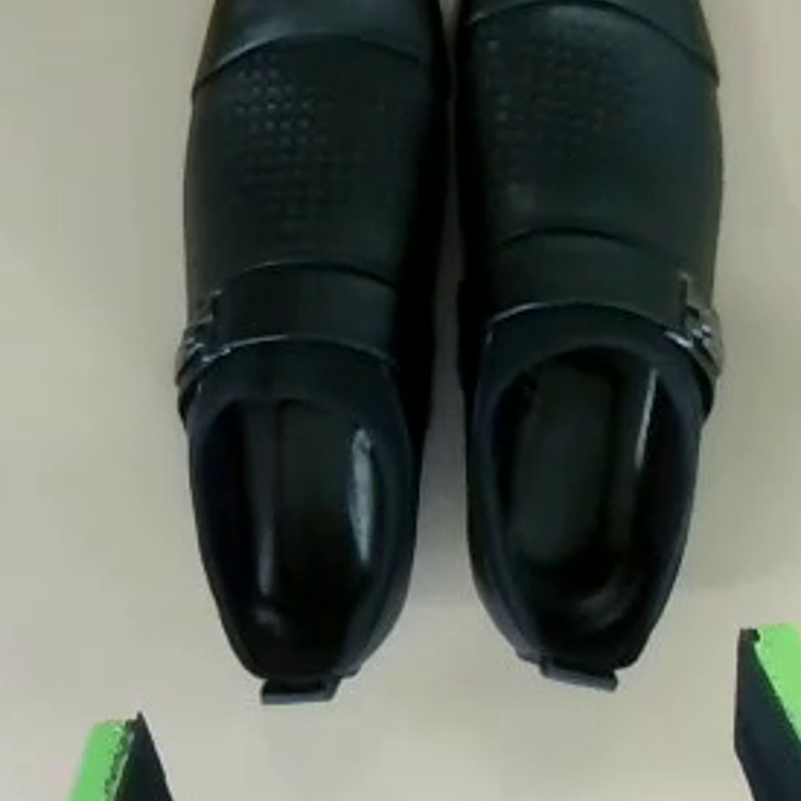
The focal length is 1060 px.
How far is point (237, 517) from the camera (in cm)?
32.7
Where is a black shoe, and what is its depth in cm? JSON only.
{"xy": [316, 158], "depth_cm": 30.6}
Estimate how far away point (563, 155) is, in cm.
29.1
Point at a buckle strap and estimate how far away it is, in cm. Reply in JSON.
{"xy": [272, 304], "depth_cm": 29.8}
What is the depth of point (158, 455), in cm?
41.6
